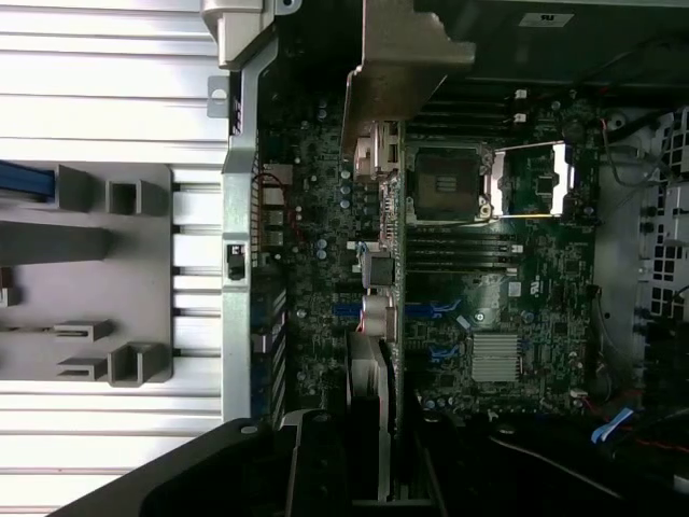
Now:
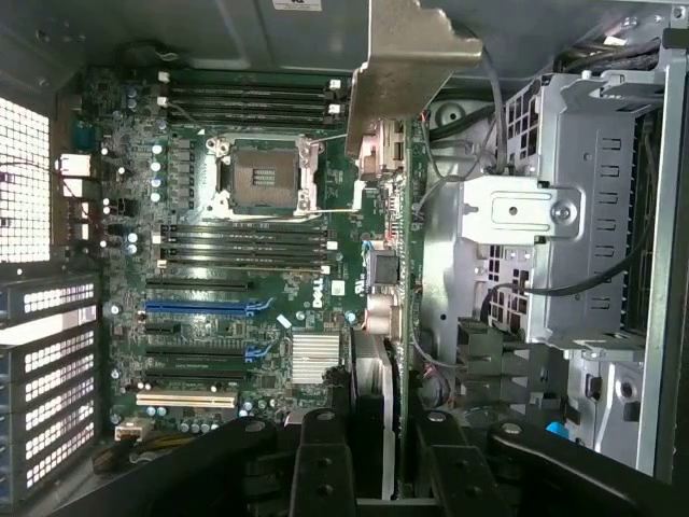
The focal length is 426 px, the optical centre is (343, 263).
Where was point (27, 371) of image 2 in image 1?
[271, 373]
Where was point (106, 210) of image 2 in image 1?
[298, 217]
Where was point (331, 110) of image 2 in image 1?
[517, 119]
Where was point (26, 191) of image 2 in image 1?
hidden
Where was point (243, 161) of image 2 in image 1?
[427, 168]
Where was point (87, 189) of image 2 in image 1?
[284, 196]
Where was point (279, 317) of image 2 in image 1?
[458, 318]
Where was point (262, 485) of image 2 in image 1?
on the gripper
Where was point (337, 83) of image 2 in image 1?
[523, 93]
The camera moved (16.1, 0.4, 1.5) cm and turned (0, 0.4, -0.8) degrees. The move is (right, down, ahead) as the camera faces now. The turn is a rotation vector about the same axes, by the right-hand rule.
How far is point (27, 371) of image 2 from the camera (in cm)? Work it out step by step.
In image 1: (271, 373)
Lens distortion: small
Without the rotation = (271, 373) rotated by (0, -0.4, 0.8) degrees = (266, 372)
Disparity in x = 266 - 27 = 239 px
Pixels from centre = 266 - 343 = -77 px
Depth = (focal length × move right - pixels from centre × move ahead) / disparity = (426 × 16.1 - (-77) × 1.5) / 239 = (6858.6 - (-115.5)) / 239 = 6974.1 / 239 = 29.2 cm
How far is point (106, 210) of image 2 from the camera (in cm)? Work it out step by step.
In image 1: (298, 217)
Lens distortion: small
Without the rotation = (298, 217) rotated by (0, -0.4, 0.8) degrees = (296, 216)
Disparity in x = 296 - 106 = 190 px
Pixels from centre = 296 - 343 = -47 px
Depth = (focal length × move right - pixels from centre × move ahead) / disparity = (426 × 16.1 - (-47) × 1.5) / 190 = (6858.6 - (-70.5)) / 190 = 6929.1 / 190 = 36.5 cm
